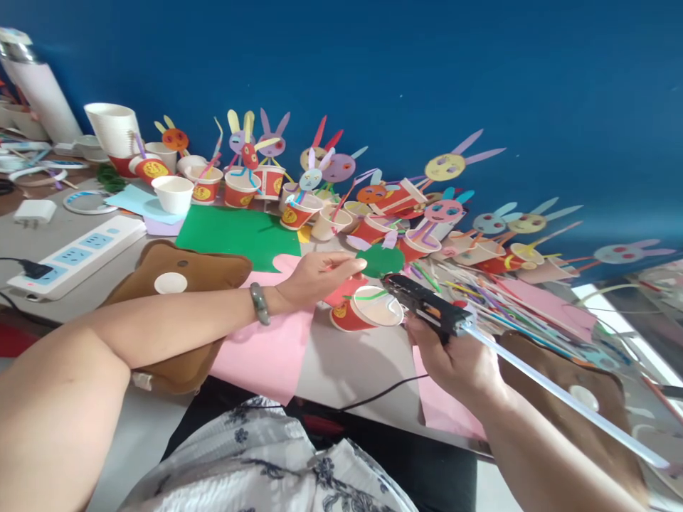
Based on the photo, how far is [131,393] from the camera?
563 millimetres

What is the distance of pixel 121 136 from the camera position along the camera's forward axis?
1.008ft

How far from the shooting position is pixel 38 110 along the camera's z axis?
278 mm

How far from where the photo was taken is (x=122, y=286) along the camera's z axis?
0.22m

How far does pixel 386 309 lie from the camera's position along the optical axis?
0.33m

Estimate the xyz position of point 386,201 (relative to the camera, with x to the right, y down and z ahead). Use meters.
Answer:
(0.080, -0.144, 0.499)

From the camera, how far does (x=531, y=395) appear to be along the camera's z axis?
1.414 ft

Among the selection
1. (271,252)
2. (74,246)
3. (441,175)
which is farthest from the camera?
(441,175)

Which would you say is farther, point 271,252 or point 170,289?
point 271,252

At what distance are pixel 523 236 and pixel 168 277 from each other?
699 mm

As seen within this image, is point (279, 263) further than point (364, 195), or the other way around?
point (364, 195)

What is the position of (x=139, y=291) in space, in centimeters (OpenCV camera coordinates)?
(-24.3, 6.0, 21.8)

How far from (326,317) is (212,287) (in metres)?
0.20

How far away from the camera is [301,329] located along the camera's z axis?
335mm

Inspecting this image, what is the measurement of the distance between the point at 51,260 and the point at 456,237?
73.2 cm

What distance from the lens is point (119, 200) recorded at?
0.33 m

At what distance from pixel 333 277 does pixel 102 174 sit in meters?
0.50

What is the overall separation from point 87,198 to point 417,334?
1.944 feet

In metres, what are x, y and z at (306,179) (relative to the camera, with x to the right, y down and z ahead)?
(-0.065, -0.189, 0.423)

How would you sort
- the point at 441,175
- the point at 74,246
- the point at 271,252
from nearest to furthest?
the point at 74,246 → the point at 271,252 → the point at 441,175

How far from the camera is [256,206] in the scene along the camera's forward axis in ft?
1.66

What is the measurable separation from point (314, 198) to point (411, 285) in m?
0.33

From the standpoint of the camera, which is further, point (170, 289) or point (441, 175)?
point (441, 175)
